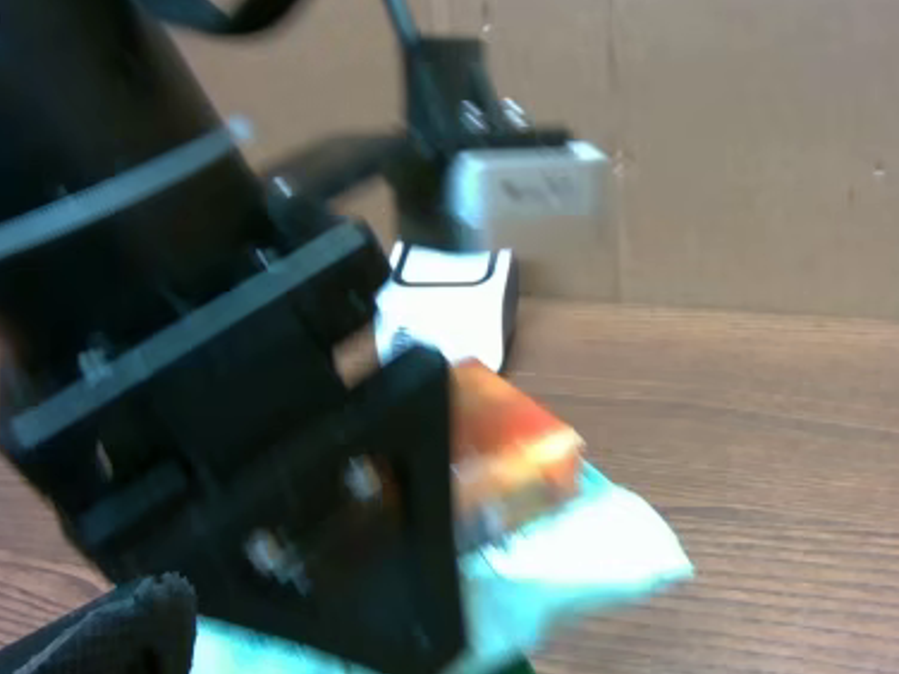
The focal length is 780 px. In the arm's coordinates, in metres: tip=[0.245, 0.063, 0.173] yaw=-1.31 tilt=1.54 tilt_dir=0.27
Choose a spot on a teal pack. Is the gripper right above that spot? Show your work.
Teal pack: at (586, 555)
Spot straight below the gripper: below the picture
Offset right in the picture ≈ 0.001 m
Offset up in the picture ≈ 0.082 m
Picture right, in the arm's axes = (cos(yaw), sin(yaw)) = (cos(-1.31), sin(-1.31)) = (0.258, -0.966)
Picture up, in the arm's axes = (-sin(yaw), cos(yaw)) = (0.966, 0.258)
Move = offset right × picture right + offset up × picture up = 0.001 × (0.258, -0.966) + 0.082 × (0.966, 0.258) = (0.079, 0.020) m
Goal = tip + move = (0.245, 0.063) + (0.079, 0.020) = (0.324, 0.083) m
Length of the move = √(0.079² + 0.020²) = 0.081 m
Lined up (within 0.02 m)? 0.081 ≥ 0.02, so no
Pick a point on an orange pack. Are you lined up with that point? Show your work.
Orange pack: at (515, 440)
Spot straight below the gripper: below the picture
Offset right in the picture ≈ -0.016 m
Offset up in the picture ≈ 0.098 m
Picture right, in the arm's axes = (cos(yaw), sin(yaw)) = (cos(-1.31), sin(-1.31)) = (0.258, -0.966)
Picture up, in the arm's axes = (-sin(yaw), cos(yaw)) = (0.966, 0.258)
Move = offset right × picture right + offset up × picture up = -0.016 × (0.258, -0.966) + 0.098 × (0.966, 0.258) = (0.091, 0.041) m
Goal = tip + move = (0.245, 0.063) + (0.091, 0.041) = (0.336, 0.104) m
Length of the move = √(0.091² + 0.041²) = 0.100 m
Lined up (within 0.02 m)? 0.100 ≥ 0.02, so no
